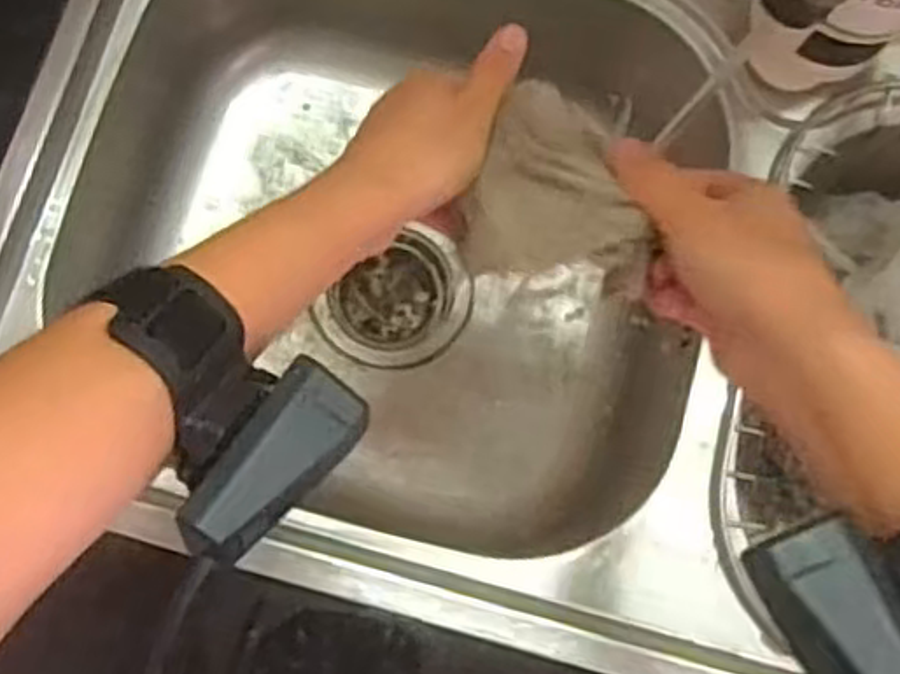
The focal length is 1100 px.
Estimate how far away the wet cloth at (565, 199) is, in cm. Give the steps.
Edge pixels: (538, 80), (538, 277)
Physical size ≈ 8.0 cm
Apparent size = 277 − 80 = 197 px
Depth = focal length × physical size ÷ apparent size = 1100 × 8.0 ÷ 197 = 44.7 cm
